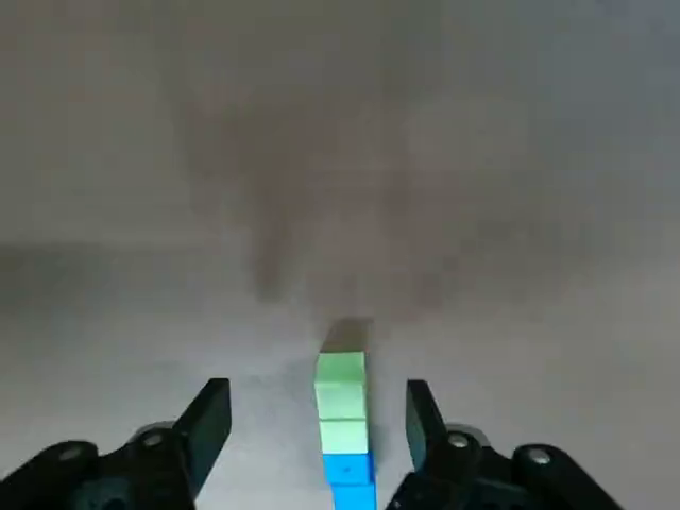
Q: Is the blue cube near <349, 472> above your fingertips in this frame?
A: no
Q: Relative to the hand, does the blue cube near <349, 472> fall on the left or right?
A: right
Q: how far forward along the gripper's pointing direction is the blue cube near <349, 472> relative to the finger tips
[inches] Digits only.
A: 0.7
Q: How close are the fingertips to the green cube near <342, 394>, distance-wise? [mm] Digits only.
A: 10
